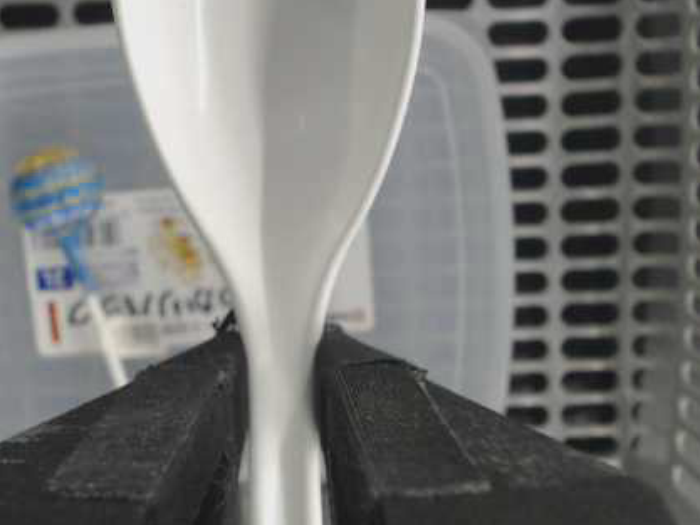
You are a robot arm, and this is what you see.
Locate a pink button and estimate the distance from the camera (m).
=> Pink button not visible
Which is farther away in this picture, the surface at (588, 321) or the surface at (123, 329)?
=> The surface at (588, 321)
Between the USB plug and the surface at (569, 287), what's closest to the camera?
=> Not found
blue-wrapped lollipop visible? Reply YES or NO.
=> YES
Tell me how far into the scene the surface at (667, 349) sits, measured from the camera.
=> 0.433 meters
